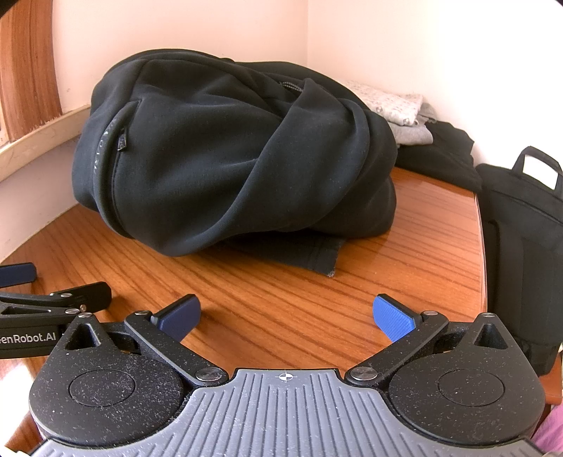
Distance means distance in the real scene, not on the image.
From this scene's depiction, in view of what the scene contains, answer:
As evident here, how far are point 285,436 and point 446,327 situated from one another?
0.214 ft

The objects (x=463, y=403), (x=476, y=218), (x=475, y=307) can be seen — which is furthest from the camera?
(x=476, y=218)

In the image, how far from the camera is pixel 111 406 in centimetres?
3.8

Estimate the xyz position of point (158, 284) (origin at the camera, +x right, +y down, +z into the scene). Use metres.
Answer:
(-0.085, 0.030, 0.153)

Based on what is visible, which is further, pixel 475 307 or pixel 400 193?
pixel 400 193

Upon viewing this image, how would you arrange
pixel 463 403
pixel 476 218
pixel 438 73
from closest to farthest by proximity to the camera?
pixel 463 403 → pixel 476 218 → pixel 438 73

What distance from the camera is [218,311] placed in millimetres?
140

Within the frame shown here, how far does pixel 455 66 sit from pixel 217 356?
0.634m

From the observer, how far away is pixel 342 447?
0.035m

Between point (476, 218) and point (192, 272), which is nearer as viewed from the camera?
point (192, 272)

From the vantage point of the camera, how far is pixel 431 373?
50 mm

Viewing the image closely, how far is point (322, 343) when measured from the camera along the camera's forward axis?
12.6 cm

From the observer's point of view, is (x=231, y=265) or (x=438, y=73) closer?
(x=231, y=265)

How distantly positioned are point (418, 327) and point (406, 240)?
0.421 ft

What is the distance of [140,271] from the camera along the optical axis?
16.0cm

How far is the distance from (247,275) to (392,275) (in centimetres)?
9.5

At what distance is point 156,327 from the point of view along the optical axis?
7.3 centimetres

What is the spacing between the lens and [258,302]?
147 millimetres

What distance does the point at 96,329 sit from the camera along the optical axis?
63 millimetres

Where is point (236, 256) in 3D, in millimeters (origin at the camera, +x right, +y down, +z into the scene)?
(-36, 13, 174)

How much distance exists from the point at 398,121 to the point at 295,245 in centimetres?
25.4

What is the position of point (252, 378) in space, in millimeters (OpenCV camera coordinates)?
(-9, 33, 54)

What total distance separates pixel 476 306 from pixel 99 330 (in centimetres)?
20.4
